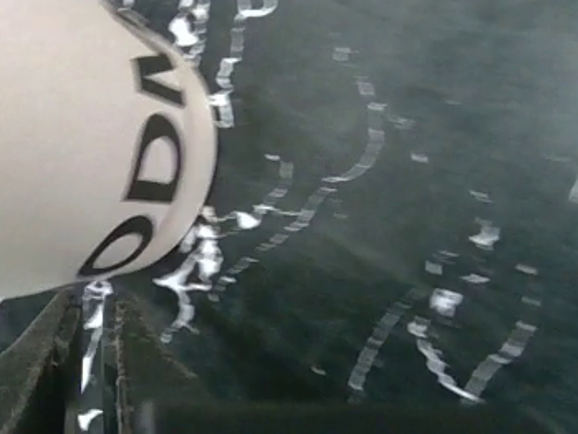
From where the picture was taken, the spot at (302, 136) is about 156 mm away.
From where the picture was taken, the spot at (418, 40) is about 146 mm away.
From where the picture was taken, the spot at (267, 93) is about 160 mm away.
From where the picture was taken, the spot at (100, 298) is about 179 mm away.
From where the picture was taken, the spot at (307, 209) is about 155 mm away.
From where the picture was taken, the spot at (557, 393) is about 133 mm away.
